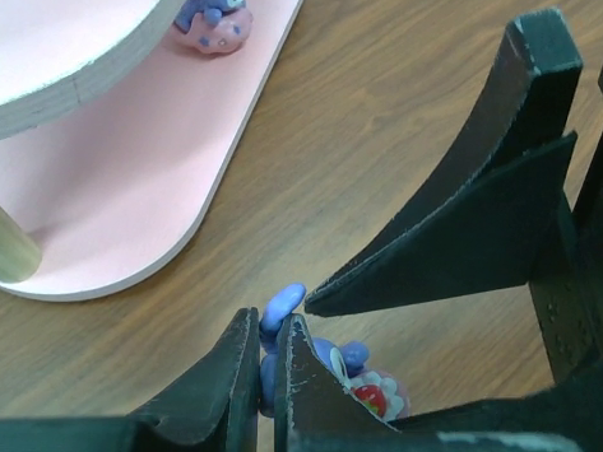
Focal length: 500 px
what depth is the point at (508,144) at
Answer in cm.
about 11.7 centimetres
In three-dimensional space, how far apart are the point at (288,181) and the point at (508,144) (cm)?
about 25.5 centimetres
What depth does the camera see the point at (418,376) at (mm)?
about 313 millimetres
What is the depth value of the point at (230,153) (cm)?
about 34.7 centimetres
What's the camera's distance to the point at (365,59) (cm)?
about 42.2 centimetres
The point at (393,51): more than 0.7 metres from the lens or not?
nope
